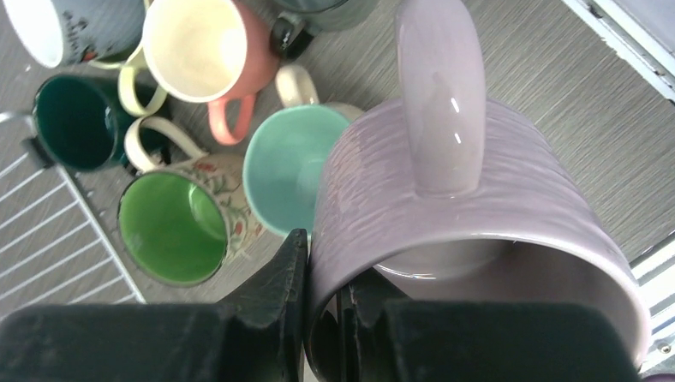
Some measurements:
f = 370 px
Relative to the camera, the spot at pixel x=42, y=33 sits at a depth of 0.263 m.
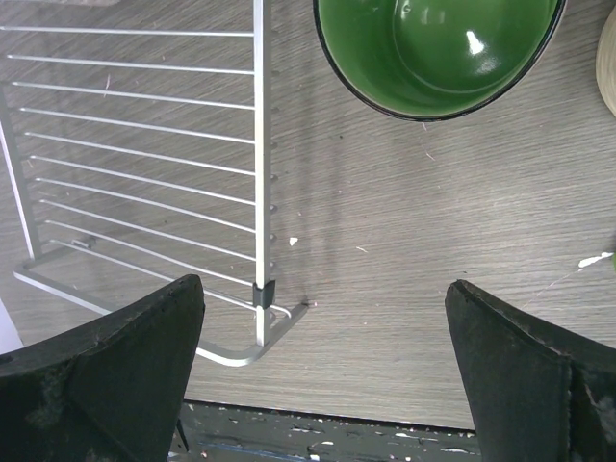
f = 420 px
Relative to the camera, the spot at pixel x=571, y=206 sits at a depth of 0.257 m.
